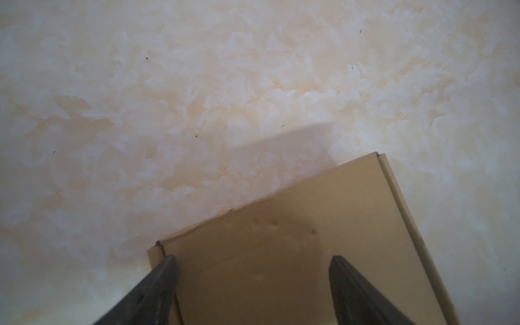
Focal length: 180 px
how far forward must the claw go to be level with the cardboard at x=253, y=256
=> Looks like 0.9 cm.
